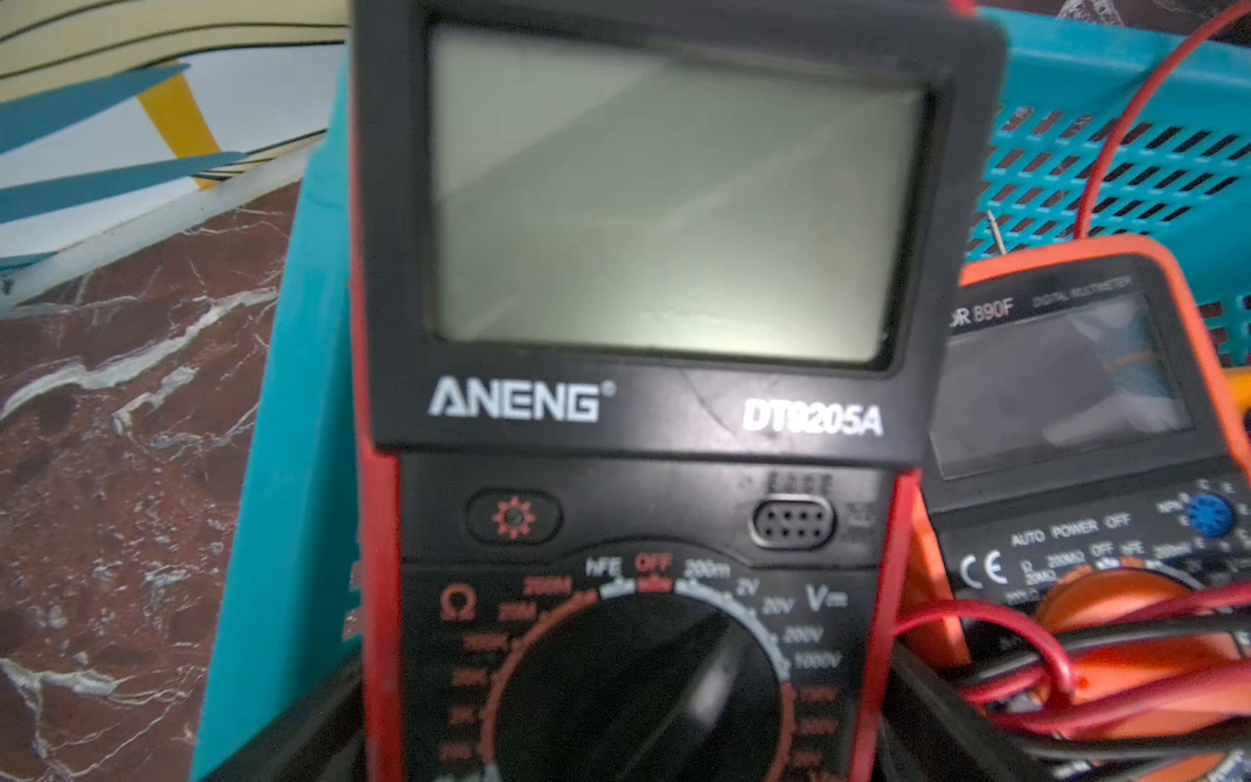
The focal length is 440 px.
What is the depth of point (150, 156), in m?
0.205
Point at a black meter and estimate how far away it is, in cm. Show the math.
Location: (662, 207)
Opposite edges: (356, 391), (932, 391)
Size in pixels = 932 - 356 = 576 px
Physical size ≈ 7.9 cm
Depth = focal length * physical size / size in pixels = 440 * 7.9 / 576 = 6.0 cm
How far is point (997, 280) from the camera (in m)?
0.110
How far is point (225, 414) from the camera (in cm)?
19.6
